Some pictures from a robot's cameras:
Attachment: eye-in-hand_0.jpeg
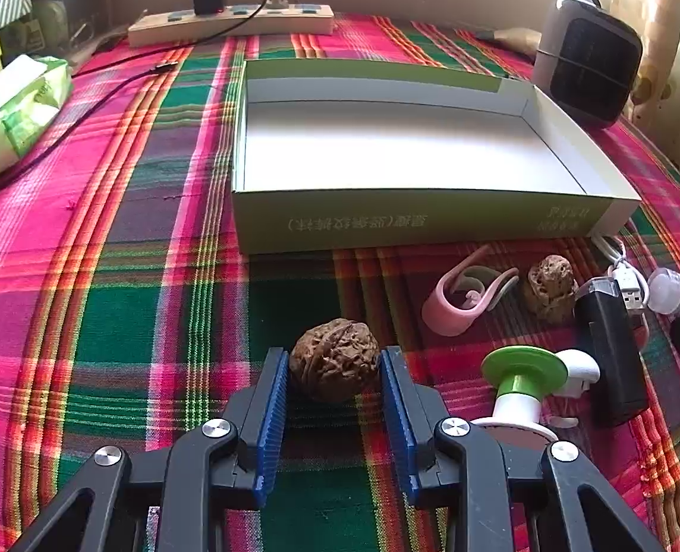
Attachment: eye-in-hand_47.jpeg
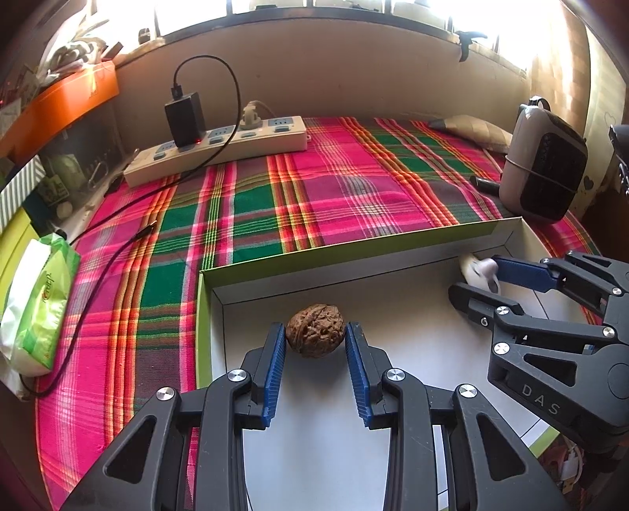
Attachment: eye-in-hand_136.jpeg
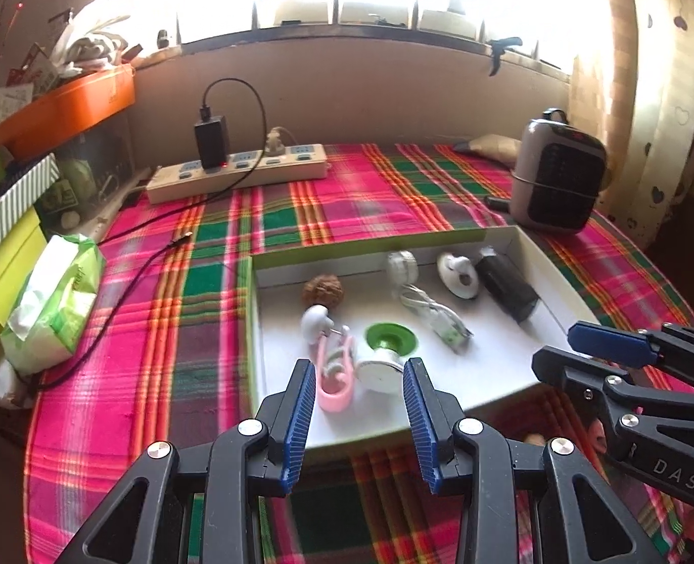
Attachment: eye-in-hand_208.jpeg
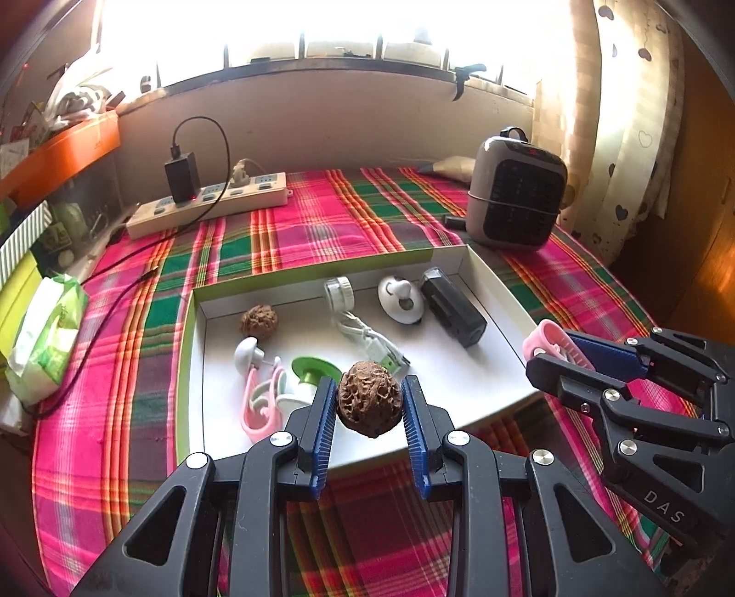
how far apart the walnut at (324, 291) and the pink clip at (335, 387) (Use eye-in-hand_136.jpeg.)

Close to 0.068 meters.

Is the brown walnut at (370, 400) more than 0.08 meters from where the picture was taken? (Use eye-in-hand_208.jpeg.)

yes

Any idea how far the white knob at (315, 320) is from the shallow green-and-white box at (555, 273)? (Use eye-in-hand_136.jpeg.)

Just about 0.198 meters.

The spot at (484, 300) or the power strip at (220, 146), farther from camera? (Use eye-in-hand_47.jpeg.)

The power strip at (220, 146) is more distant.

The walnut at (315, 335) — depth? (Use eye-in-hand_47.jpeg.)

About 0.107 meters from the camera.

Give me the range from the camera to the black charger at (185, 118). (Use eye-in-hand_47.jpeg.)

Roughly 0.225 meters.

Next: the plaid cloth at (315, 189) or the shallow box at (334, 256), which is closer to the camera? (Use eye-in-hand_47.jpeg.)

the shallow box

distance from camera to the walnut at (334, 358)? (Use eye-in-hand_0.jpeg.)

I'd estimate 0.110 meters.

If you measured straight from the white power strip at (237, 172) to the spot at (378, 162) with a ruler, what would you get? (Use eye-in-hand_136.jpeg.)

I'd say 0.209 meters.

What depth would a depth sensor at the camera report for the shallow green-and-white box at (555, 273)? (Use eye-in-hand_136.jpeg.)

That's 0.218 meters.

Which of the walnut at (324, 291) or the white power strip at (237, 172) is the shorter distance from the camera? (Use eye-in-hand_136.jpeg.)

The closer one is the walnut.

